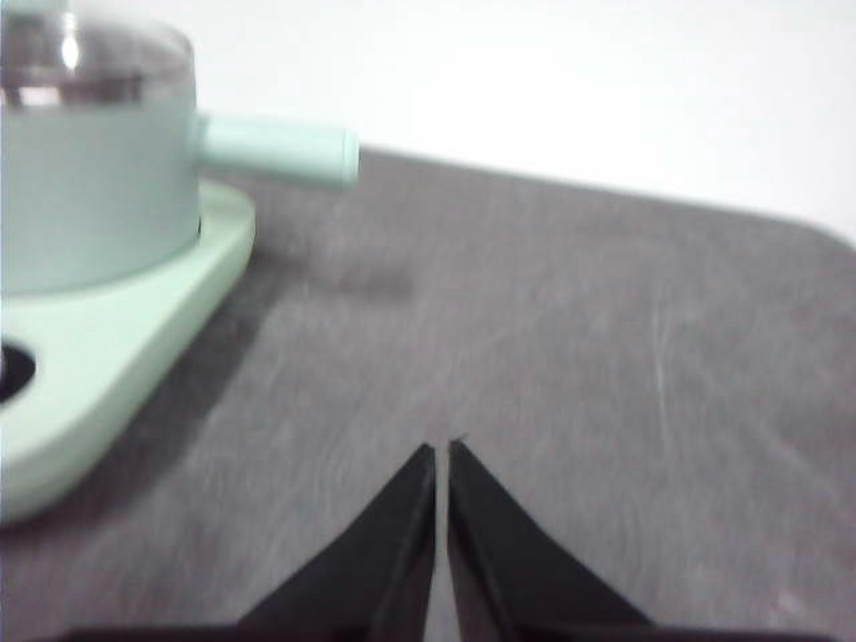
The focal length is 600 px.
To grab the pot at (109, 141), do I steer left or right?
Left.
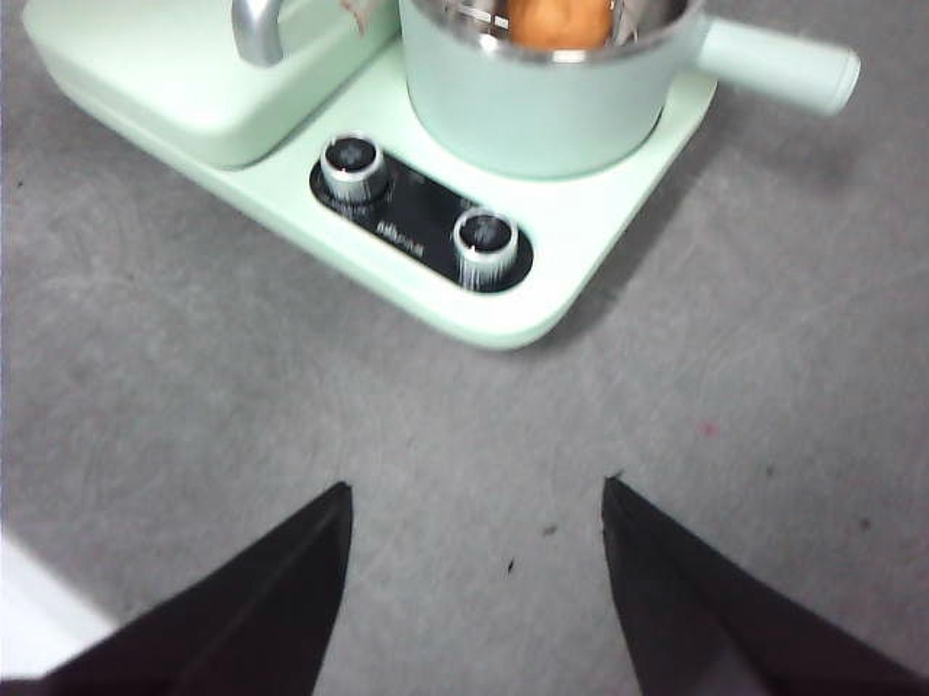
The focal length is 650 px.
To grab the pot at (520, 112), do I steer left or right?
Right.
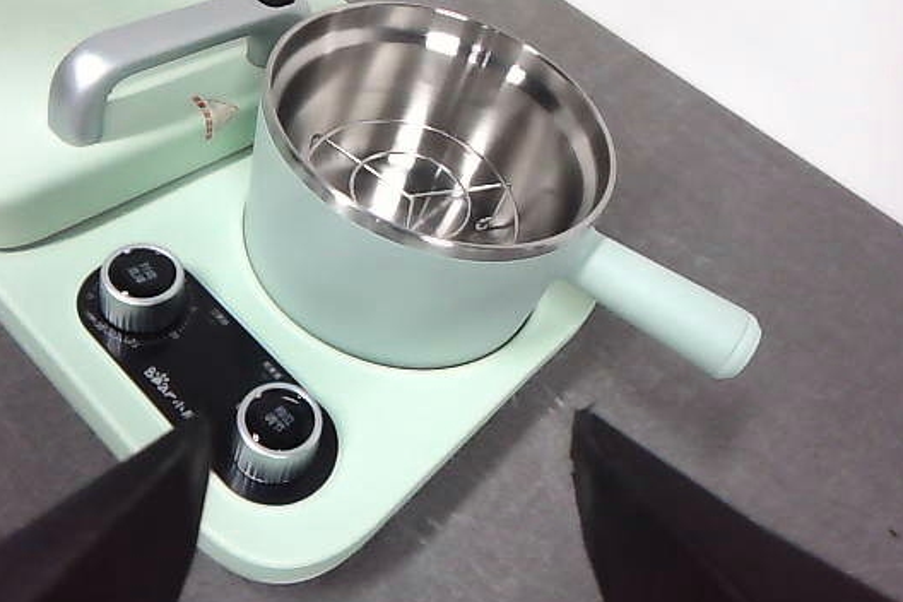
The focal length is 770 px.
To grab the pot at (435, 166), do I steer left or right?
Right.
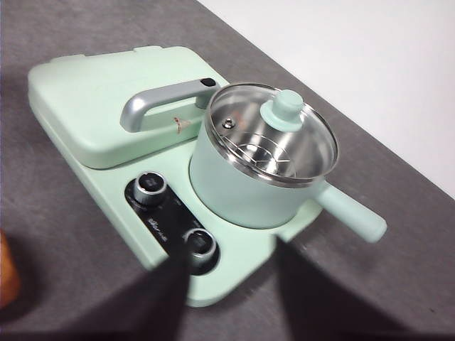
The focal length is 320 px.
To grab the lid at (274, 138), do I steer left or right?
Right.
